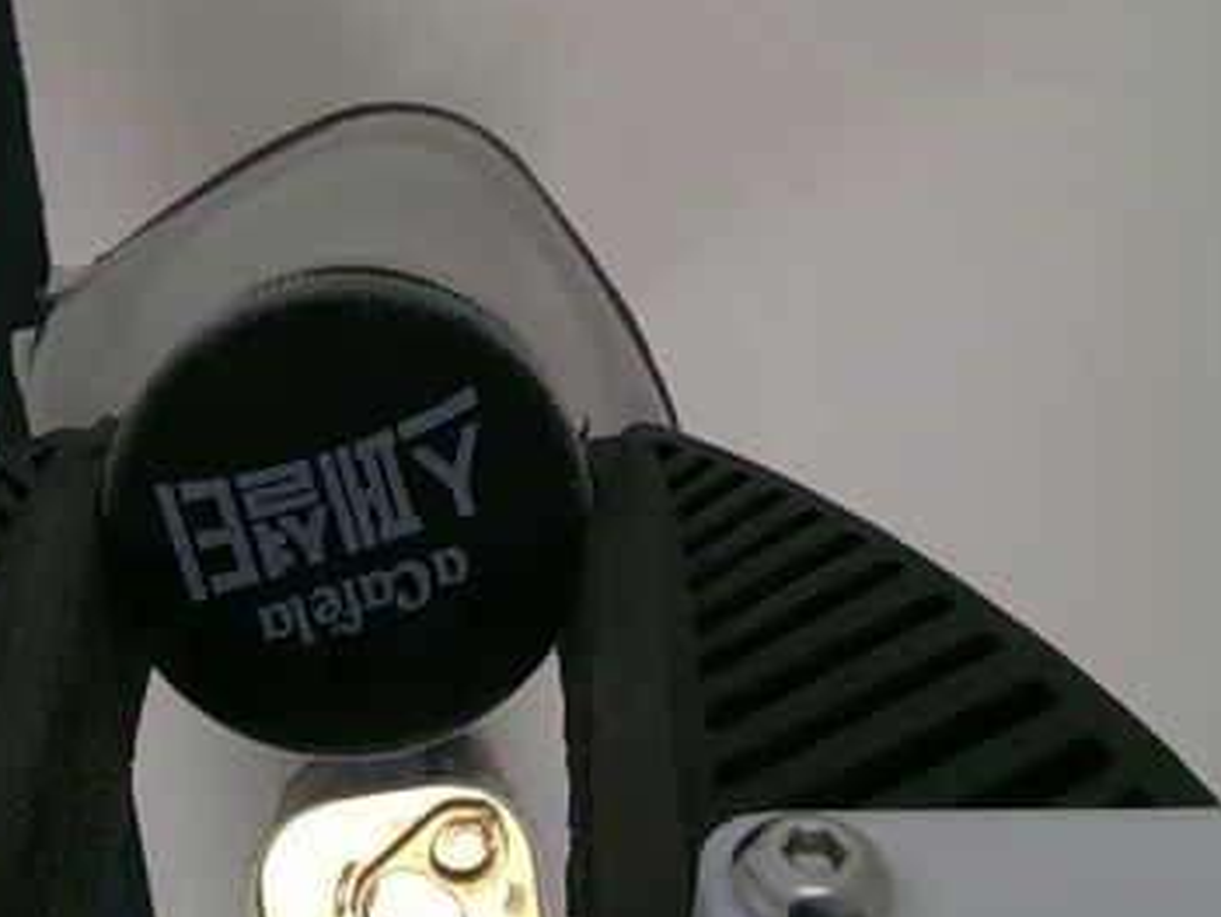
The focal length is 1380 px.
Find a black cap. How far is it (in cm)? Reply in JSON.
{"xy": [350, 496], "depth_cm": 10.9}
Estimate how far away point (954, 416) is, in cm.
31.1
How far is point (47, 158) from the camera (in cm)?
30.2
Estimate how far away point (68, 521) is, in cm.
10.7
